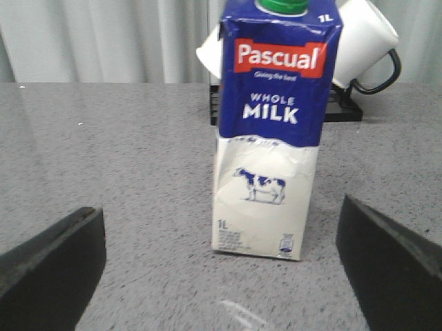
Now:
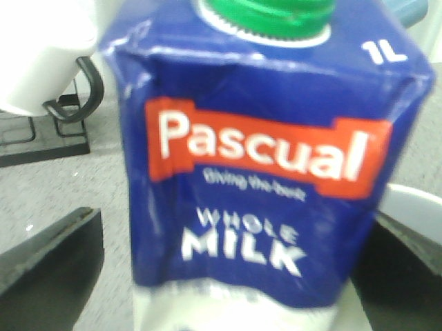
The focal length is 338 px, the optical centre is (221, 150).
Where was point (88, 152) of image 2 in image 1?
[360, 120]
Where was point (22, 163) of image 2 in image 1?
hidden
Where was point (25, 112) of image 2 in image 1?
[340, 85]
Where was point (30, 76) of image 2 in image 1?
[357, 60]
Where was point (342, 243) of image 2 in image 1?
on the gripper
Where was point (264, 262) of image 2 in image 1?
moved
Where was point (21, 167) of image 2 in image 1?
hidden
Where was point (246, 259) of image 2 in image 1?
moved
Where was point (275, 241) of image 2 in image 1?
moved
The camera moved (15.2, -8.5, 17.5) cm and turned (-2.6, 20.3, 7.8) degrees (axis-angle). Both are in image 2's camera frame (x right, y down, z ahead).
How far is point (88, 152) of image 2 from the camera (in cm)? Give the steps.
In image 1: (360, 120)
Lens distortion: small
Corrected for the turn = (360, 120) rotated by (2.6, -20.3, -7.8) degrees = (228, 98)
Parallax in x = 228 − 88 = 140 px
Pixels from centre = 228 − 221 = 7 px
Depth = (focal length × move right − pixels from centre × move ahead) ÷ parallax = (338 × 15.2 − 7 × 17.5) ÷ 140 = (5137.6 − 122.5) ÷ 140 = 5015.1 ÷ 140 = 35.8 cm
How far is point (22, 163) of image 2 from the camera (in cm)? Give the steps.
In image 1: hidden, so can't triangulate
Estimated depth ≈ 34.0 cm
